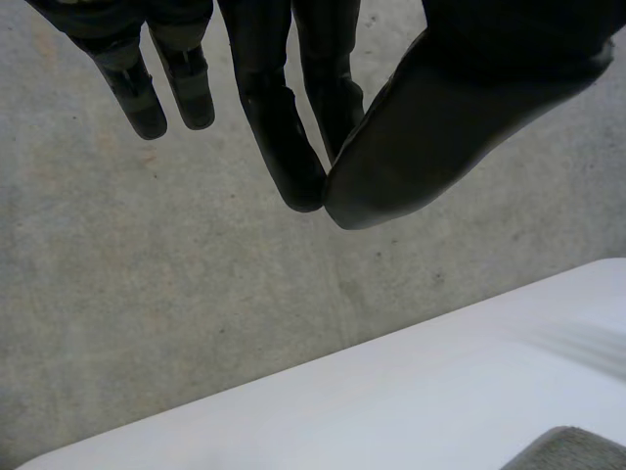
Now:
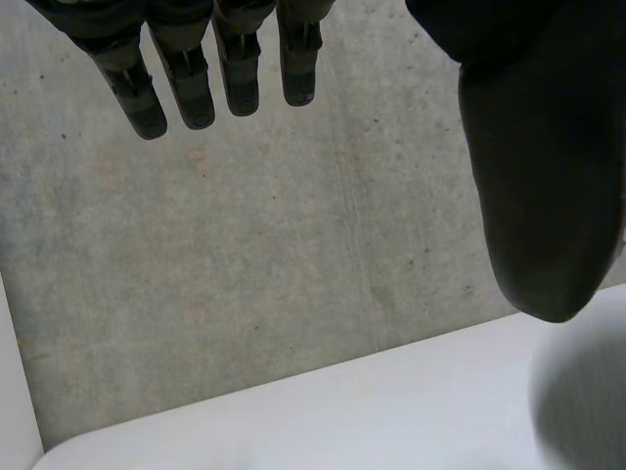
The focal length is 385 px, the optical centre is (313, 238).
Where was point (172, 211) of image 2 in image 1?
[124, 215]
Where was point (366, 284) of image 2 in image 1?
[333, 279]
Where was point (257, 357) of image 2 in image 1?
[225, 361]
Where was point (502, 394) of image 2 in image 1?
[468, 388]
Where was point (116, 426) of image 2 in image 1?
[79, 443]
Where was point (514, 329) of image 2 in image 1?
[483, 316]
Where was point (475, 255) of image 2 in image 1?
[444, 243]
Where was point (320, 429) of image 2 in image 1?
[286, 435]
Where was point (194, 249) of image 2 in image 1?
[150, 254]
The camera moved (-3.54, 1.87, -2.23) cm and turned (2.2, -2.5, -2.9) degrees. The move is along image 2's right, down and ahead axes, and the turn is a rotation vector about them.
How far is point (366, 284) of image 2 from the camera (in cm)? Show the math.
In image 1: (333, 279)
Lens distortion: small
Corrected for the turn = (333, 279) rotated by (-2.2, 2.5, 2.9) degrees = (348, 296)
Parallax in x = 348 - 366 = -18 px
Pixels from centre = 348 - 313 = 35 px
Depth = (focal length * move right - pixels from centre * move ahead) / parallax = (385 * (-3.54) - 35 * (-2.23)) / (-18) = (-1362.9 - (-78.05)) / (-18) = -1284.85 / (-18) = 71.4 cm
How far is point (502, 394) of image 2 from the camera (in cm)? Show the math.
In image 1: (468, 388)
Lens distortion: small
Corrected for the turn = (468, 388) rotated by (-2.2, 2.5, 2.9) degrees = (482, 417)
Parallax in y = 417 - 394 = 23 px
Pixels from centre = 417 - 238 = 179 px
Depth = (focal length * move down - pixels from centre * move ahead) / parallax = (385 * 1.87 - 179 * (-2.23)) / 23 = (719.95 - (-399.17)) / 23 = 1119.12 / 23 = 48.7 cm
